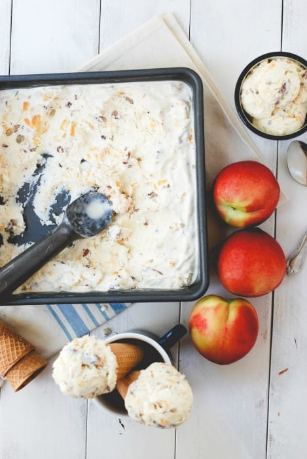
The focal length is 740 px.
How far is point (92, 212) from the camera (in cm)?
77.8
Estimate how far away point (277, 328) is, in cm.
84.1
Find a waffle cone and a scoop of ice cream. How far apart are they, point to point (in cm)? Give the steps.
Waffle cone: pixel (25, 370), depth ≈ 80.9 cm
Scoop of ice cream: pixel (160, 397), depth ≈ 67.0 cm
Offset across the image ≈ 14.5 cm
Depth offset = 80.9 - 67.0 = 13.9 cm
Distance = √(offset across the image² + depth offset²) = √(14.5² + 13.9²) = 20.1 cm
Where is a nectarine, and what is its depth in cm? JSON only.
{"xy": [223, 328], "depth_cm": 77.8}
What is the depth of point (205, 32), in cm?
84.4
